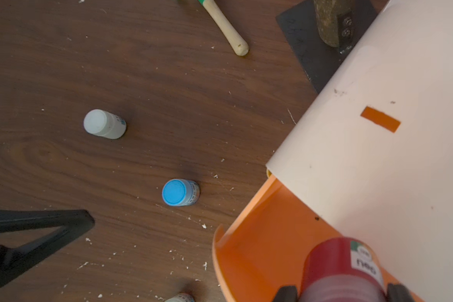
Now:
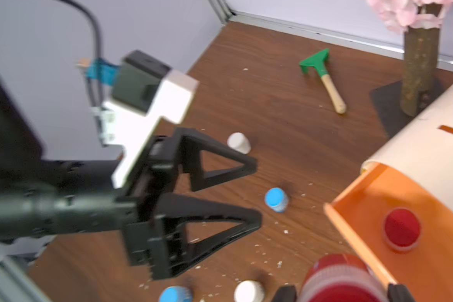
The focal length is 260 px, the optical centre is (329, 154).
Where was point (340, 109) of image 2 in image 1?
[240, 49]
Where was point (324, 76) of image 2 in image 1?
[206, 1]
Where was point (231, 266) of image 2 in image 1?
[144, 283]
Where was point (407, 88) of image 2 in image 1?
[322, 12]
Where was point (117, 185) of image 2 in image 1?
out of view
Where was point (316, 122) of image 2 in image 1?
[211, 72]
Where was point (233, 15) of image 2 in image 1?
out of view
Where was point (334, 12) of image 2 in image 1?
out of view
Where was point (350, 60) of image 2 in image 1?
out of view
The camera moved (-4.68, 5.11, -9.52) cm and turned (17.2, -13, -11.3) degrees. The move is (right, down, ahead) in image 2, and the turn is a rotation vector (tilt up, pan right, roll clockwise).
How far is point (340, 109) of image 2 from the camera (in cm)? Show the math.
Same point in image 1: (240, 49)
Lens distortion: small, but non-square pixels can throw off triangulation
Estimated depth ≈ 55.1 cm
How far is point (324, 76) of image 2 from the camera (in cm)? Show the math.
Same point in image 1: (206, 1)
Lens distortion: small, but non-square pixels can throw off triangulation
Estimated depth ≈ 58.6 cm
